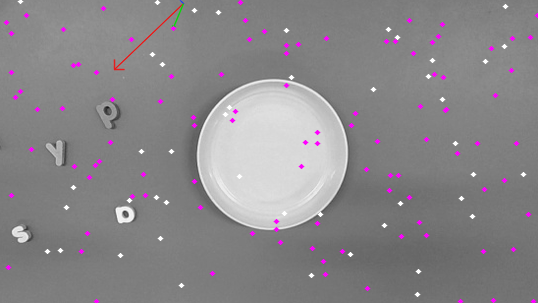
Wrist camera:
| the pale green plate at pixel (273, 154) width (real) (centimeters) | 19.8 |
